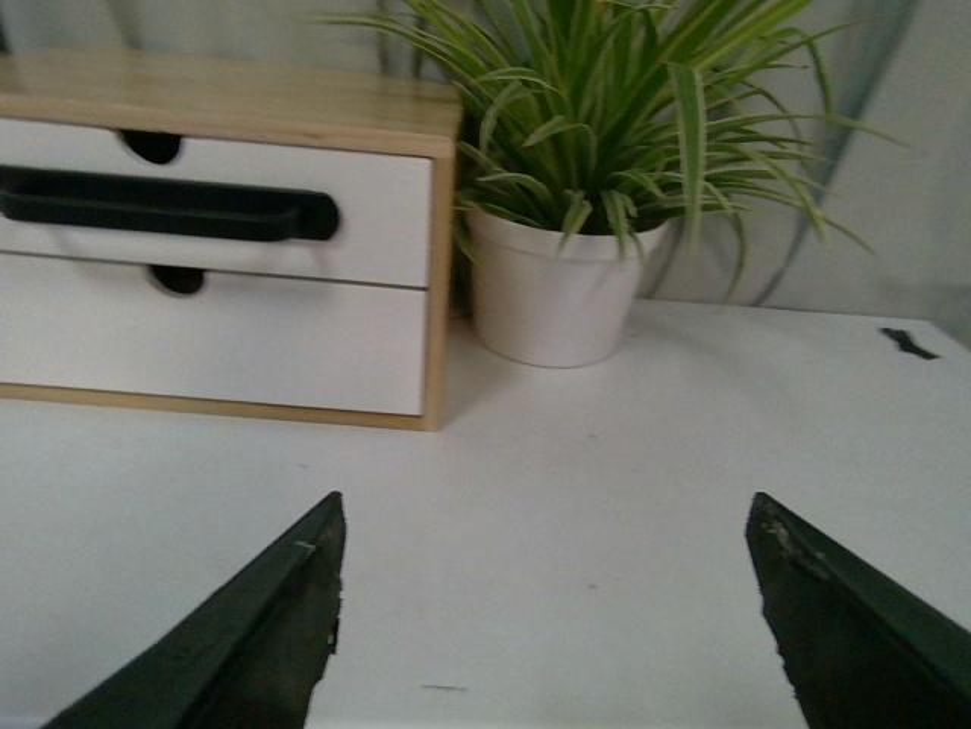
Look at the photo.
Query: What's the distance between the gripper's fingertips and the drawer at (x=228, y=207), in metres? Return JSON.
Result: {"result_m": 0.312}
